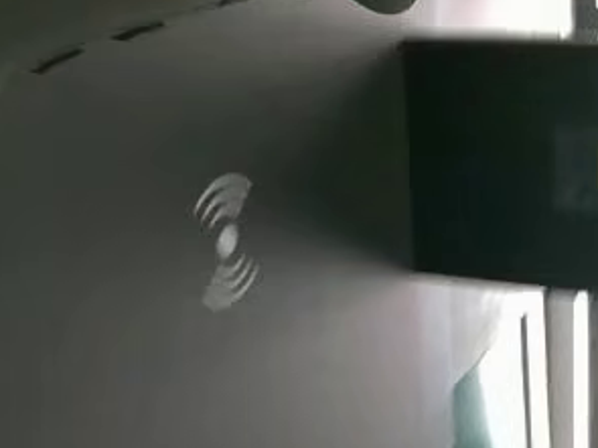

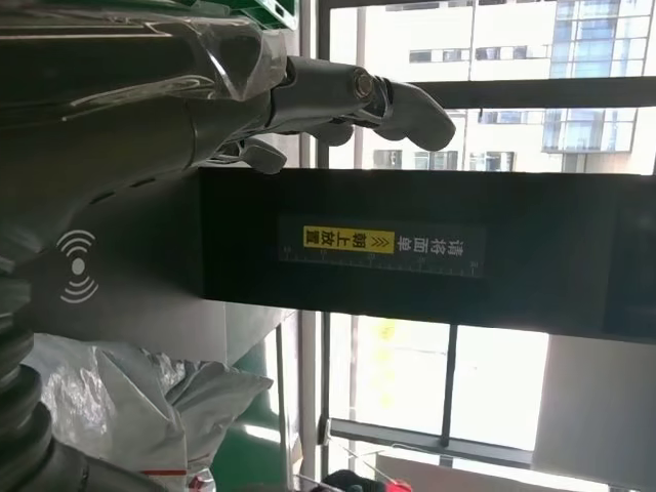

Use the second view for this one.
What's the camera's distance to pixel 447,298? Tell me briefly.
Estimated at 427mm.

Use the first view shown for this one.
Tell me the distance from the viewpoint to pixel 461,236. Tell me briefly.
About 529mm from the camera.

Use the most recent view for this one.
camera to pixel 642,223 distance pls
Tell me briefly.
Roughly 369mm from the viewpoint.

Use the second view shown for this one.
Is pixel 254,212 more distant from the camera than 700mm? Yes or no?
no

